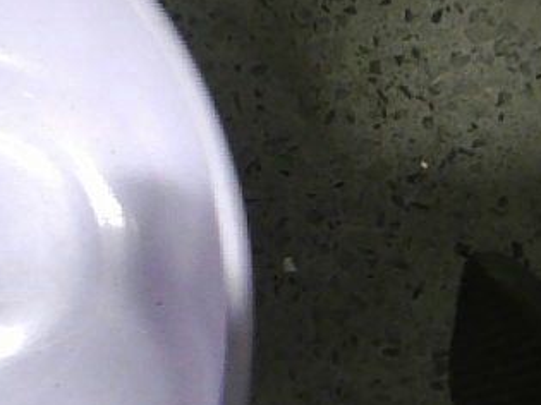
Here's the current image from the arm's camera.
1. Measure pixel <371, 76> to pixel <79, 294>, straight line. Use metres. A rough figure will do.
Close to 0.06 metres.
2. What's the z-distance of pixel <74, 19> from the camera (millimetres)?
Roughly 129 millimetres from the viewpoint.
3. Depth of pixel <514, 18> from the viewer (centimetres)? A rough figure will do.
14 centimetres.
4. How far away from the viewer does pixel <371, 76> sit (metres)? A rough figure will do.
0.15 metres from the camera.
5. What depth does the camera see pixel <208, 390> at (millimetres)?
Around 130 millimetres.
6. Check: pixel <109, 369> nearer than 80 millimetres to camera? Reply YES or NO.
NO
